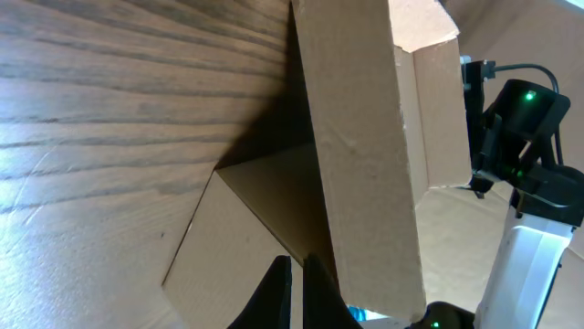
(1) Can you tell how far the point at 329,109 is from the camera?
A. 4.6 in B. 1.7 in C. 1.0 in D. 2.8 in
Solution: A.
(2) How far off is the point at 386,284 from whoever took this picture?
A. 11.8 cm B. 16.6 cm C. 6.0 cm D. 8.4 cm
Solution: A.
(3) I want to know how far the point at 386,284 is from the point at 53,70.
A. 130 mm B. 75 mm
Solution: A.
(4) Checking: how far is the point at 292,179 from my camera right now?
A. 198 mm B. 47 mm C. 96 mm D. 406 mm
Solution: A.
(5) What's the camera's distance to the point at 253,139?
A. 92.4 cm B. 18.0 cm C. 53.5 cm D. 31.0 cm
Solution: B.
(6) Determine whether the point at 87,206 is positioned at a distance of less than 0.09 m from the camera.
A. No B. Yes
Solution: A.
